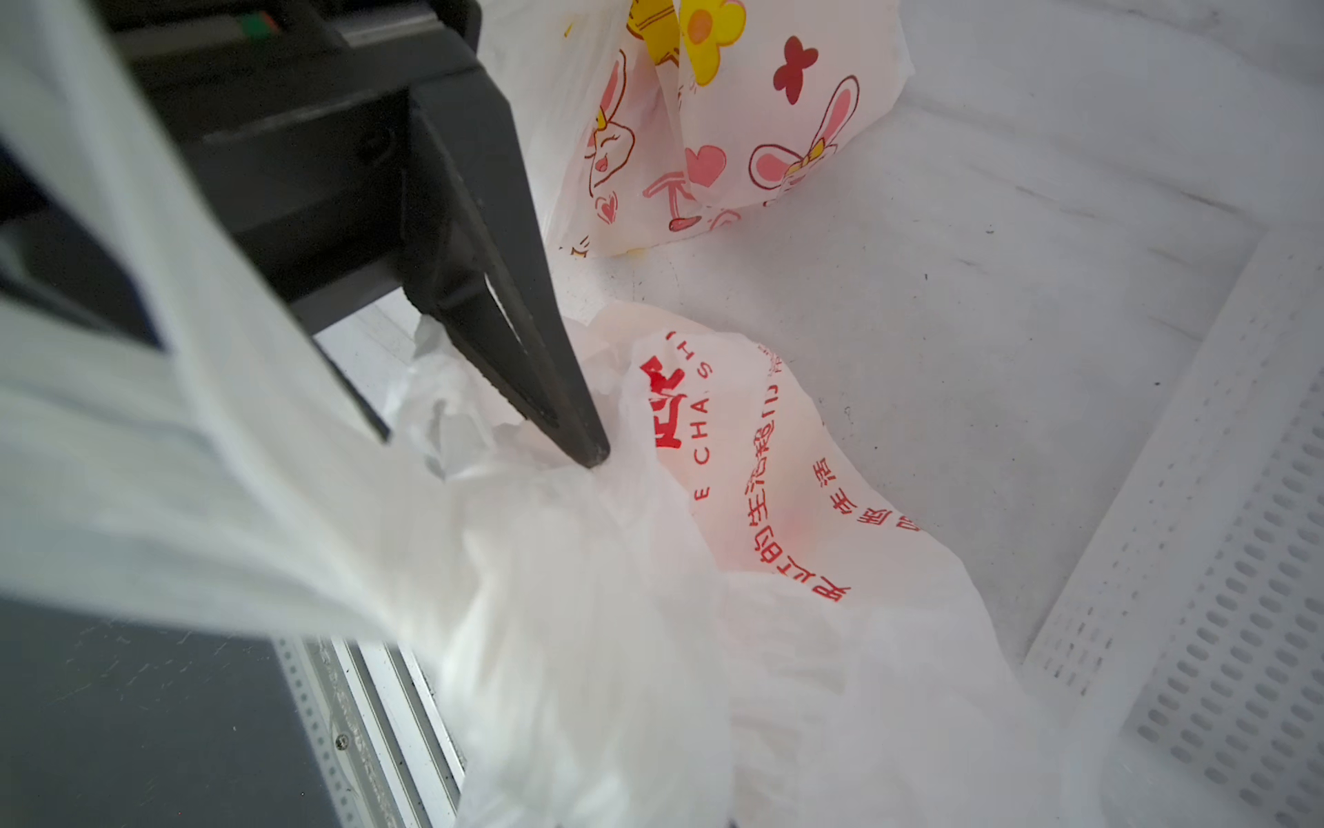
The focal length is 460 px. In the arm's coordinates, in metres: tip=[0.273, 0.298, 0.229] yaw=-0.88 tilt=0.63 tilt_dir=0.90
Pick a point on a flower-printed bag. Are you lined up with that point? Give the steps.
Flower-printed bag: pixel (742, 87)
Spot straight below the gripper: (693, 550)
Offset right in the image ~ 0.030 m
Offset up in the image ~ 0.212 m
Image right, in the arm's axes = (cos(yaw), sin(yaw)) = (cos(-0.88), sin(-0.88)) = (0.637, -0.771)
Image up, in the arm's axes = (-sin(yaw), cos(yaw)) = (0.771, 0.637)
Move = offset right * image right + offset up * image up = 0.030 * (0.637, -0.771) + 0.212 * (0.771, 0.637) = (0.183, 0.112) m
New position = tip + move = (0.273, 0.298) + (0.183, 0.112) = (0.456, 0.410) m
Distance to move = sqrt(0.183**2 + 0.112**2) = 0.215 m
Lined up (within 0.02 m)? 0.215 >= 0.02, so no
